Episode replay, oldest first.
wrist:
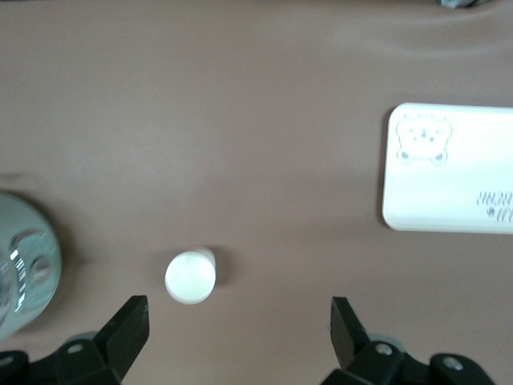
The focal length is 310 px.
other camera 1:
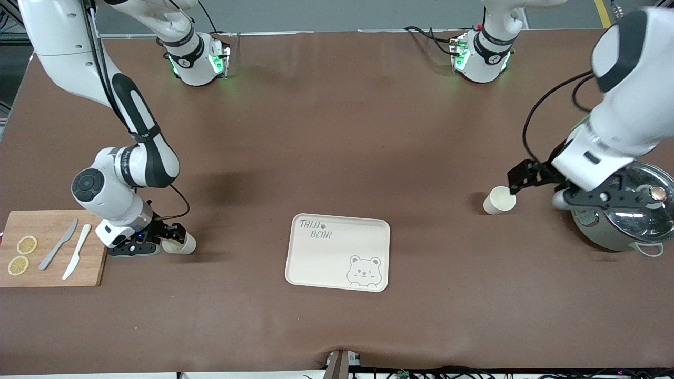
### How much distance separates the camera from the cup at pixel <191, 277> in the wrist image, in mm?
489 mm

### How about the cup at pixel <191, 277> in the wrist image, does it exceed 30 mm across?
Yes

